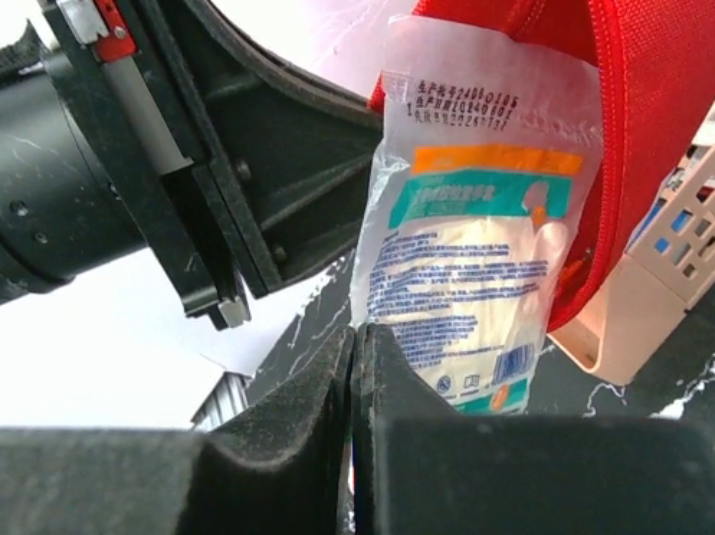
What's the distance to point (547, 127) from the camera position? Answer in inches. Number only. 6.2
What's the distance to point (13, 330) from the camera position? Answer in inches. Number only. 24.3
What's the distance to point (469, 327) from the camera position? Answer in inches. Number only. 6.4
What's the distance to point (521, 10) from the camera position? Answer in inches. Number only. 5.3
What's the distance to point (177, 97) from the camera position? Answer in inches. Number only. 5.4
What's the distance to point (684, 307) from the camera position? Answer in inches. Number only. 13.4
